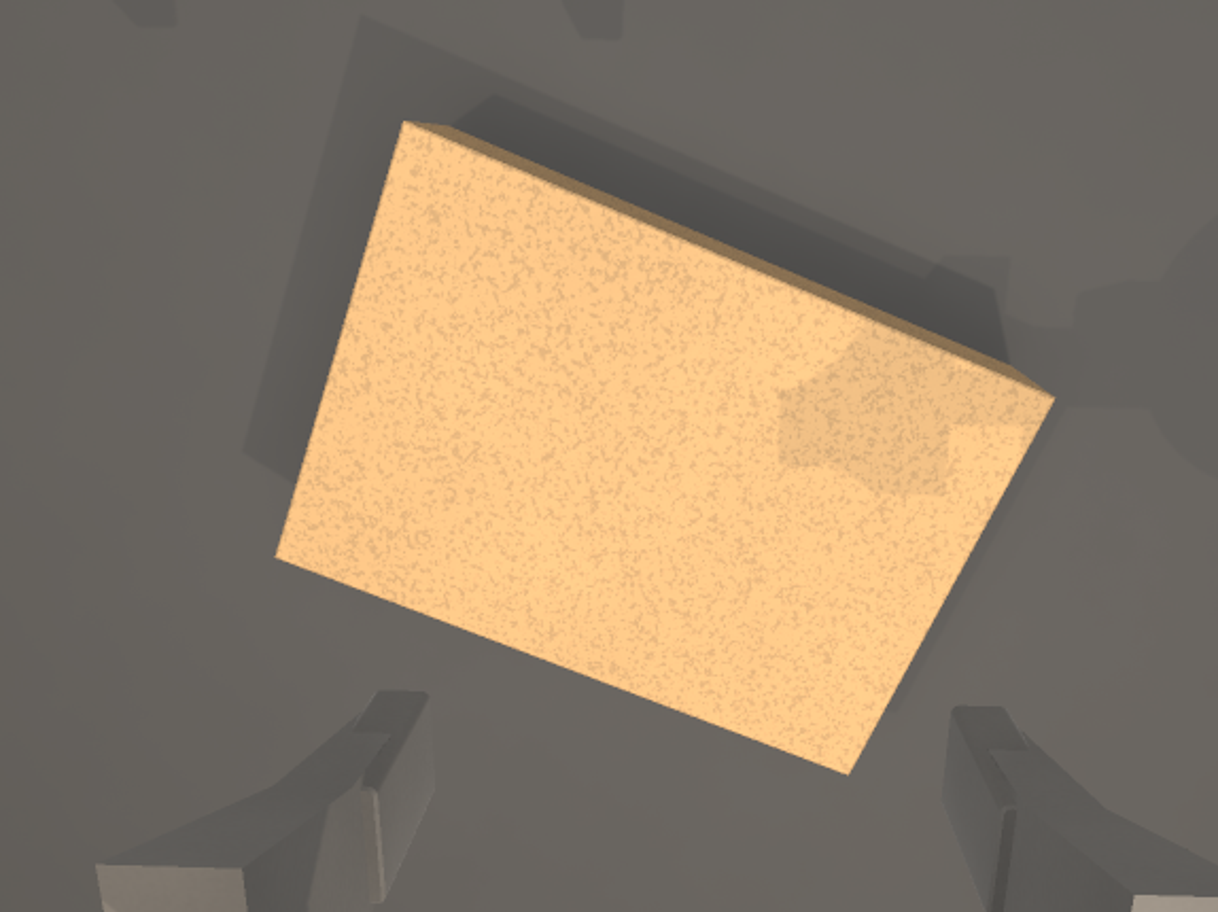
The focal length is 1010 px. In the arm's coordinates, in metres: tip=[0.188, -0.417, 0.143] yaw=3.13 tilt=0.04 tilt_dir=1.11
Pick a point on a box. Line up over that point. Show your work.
Box: pixel (646, 450)
Going straight down, the gripper lands at: (704, 466)
Offset right in the image ≈ -0.019 m
Offset up in the image ≈ 0.005 m
Image right, in the arm's axes = (cos(yaw), sin(yaw)) = (cos(3.13), sin(3.13)) = (-1.000, 0.012)
Image up, in the arm's axes = (-sin(yaw), cos(yaw)) = (-0.012, -1.000)
Move = offset right · image right + offset up · image up = -0.019 · (-1.000, 0.012) + 0.005 · (-0.012, -1.000) = (0.019, -0.005) m
Goal = tip + move = (0.188, -0.417) + (0.019, -0.005) = (0.207, -0.422) m
Distance to move = √(0.019² + (-0.005)²) = 0.01965 m
Lined up already (within 0.02 m)? 0.01965 < 0.02, so yes
